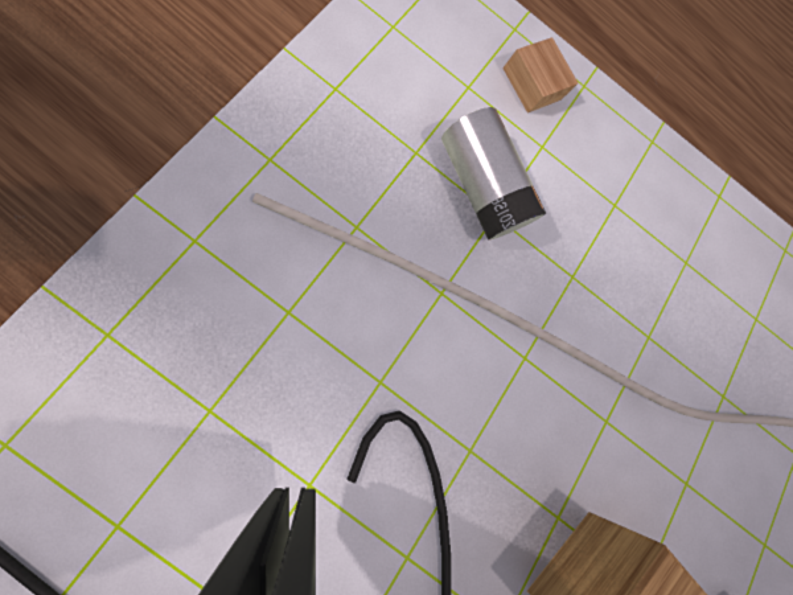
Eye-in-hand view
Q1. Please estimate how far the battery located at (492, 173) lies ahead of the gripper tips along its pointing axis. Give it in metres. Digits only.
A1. 0.053

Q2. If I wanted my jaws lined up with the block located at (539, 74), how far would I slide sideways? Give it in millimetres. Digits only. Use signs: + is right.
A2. +103

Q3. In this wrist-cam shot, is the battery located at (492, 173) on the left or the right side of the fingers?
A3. right

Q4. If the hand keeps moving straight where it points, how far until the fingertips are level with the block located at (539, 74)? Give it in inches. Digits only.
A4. 3.4

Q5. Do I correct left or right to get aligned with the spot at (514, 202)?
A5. right

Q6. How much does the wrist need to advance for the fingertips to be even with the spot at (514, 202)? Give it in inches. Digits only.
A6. 2.0

